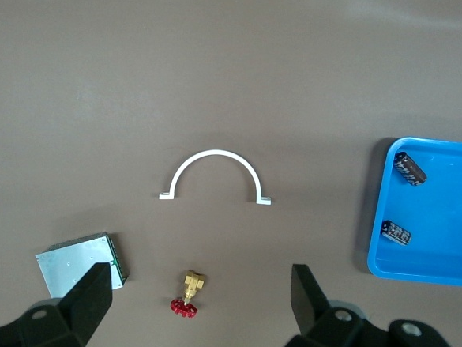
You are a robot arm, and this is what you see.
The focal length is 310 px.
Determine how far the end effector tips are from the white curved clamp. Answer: 38 centimetres.
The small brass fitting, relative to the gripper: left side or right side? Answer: Left.
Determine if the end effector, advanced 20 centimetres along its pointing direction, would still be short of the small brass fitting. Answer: Yes.
